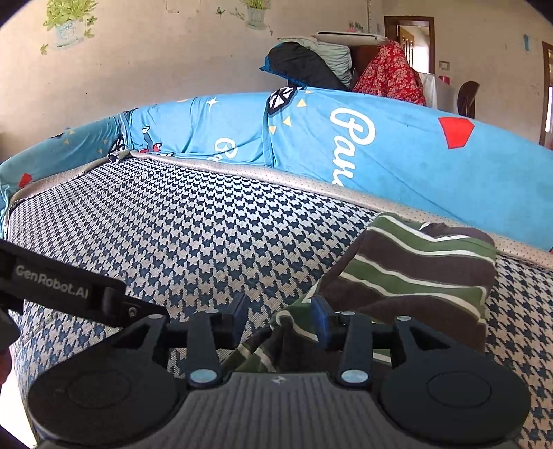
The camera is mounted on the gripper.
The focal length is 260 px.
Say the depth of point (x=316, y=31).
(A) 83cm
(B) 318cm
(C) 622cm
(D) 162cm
D

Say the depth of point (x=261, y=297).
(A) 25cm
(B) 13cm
A

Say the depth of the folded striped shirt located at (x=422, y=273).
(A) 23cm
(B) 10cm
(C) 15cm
A

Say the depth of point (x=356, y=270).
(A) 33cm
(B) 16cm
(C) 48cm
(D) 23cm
D

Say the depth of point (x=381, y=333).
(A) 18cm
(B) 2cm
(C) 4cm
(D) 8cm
D

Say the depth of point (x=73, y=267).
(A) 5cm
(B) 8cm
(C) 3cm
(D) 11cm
B

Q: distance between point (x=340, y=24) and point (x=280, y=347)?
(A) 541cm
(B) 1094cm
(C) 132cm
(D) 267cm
D

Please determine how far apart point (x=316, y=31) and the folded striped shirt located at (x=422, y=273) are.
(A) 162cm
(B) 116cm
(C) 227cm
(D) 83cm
C

